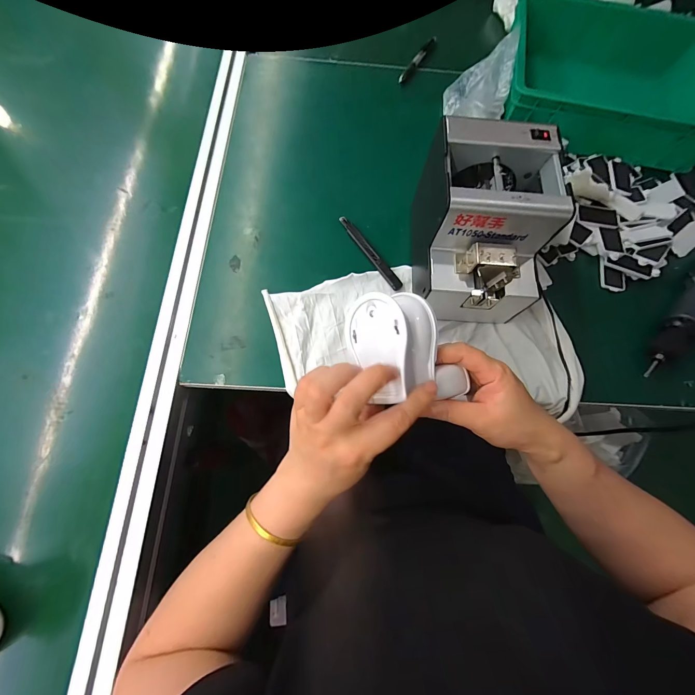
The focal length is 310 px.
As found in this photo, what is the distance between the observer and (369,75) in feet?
1.82

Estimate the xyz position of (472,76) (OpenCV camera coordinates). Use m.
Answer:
(0.196, -0.424, 0.480)

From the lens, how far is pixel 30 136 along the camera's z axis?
1.17m

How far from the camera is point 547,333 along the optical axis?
1.339 ft

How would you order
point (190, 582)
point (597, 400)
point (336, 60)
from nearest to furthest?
point (190, 582)
point (597, 400)
point (336, 60)

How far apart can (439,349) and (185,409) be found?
12.77 inches

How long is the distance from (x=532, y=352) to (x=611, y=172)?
13.14 inches

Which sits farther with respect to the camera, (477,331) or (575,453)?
(477,331)

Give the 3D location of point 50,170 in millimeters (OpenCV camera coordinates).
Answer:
(-1203, -715, 1243)

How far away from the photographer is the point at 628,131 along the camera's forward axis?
0.46 meters

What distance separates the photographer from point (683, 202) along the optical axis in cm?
47.6

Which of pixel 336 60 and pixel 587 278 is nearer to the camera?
pixel 587 278

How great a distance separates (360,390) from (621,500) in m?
0.26

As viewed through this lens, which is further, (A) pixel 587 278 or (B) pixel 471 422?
(A) pixel 587 278

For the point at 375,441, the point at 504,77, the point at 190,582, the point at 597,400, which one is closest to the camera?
the point at 375,441

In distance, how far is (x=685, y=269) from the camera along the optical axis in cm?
43.2

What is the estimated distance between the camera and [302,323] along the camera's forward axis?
1.313 ft

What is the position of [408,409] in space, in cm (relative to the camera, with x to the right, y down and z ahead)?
(4.6, 4.6, 22.7)

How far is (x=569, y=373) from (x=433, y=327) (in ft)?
0.81

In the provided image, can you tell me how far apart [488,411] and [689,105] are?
64.2cm

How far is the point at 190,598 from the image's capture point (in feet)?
0.85

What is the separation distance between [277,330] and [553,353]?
36.0cm

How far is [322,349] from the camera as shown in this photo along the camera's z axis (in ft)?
1.30
